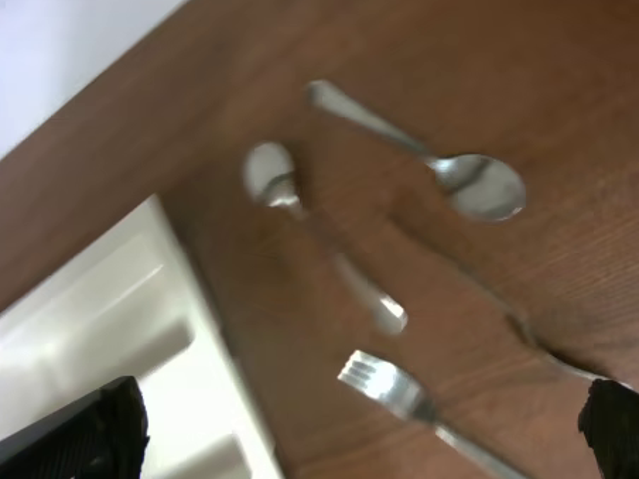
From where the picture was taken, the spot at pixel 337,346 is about 13.4 in away.
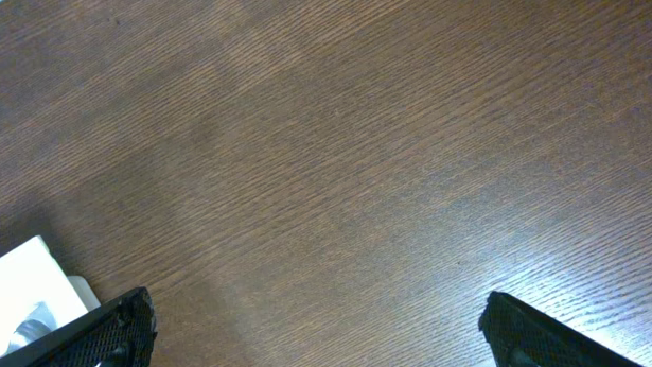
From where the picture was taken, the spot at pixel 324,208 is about 9.7 in away.
